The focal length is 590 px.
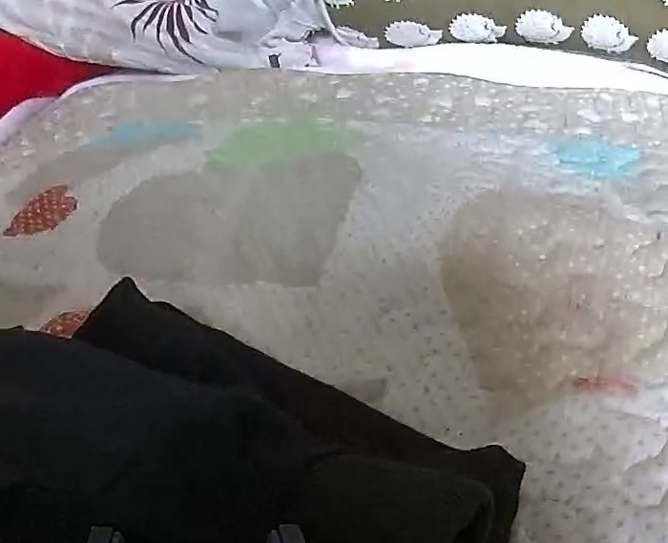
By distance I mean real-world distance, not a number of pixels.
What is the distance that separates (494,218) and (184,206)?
0.144 m

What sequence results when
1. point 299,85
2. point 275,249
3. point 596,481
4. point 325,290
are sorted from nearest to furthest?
point 596,481 < point 325,290 < point 275,249 < point 299,85

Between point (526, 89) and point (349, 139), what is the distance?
0.140 metres

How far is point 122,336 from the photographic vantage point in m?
0.177

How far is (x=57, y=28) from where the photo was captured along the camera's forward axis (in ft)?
1.546

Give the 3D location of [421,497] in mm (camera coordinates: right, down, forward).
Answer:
(19, 43, 109)

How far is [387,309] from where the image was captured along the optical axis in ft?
0.685

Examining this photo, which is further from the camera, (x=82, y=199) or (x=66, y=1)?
(x=66, y=1)

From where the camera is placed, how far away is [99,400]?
0.134 m

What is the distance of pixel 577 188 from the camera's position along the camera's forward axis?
25.5 centimetres

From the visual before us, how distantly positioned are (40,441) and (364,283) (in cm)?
13.3

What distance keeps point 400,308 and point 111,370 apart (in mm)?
103

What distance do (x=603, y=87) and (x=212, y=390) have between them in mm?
345

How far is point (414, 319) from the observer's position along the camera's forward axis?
203 mm

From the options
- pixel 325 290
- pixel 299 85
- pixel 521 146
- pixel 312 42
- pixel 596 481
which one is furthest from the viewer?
pixel 312 42

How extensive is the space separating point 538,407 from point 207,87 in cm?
36.8

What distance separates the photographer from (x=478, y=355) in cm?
18.5

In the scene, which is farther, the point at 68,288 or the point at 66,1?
the point at 66,1

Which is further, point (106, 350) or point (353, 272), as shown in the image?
point (353, 272)

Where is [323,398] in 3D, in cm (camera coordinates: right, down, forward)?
(-0.3, 3.7, 16.8)

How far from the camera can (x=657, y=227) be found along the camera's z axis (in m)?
0.222

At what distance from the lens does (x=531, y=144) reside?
11.78 inches

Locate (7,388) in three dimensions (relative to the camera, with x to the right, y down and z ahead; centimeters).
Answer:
(-9.2, 3.1, 14.5)
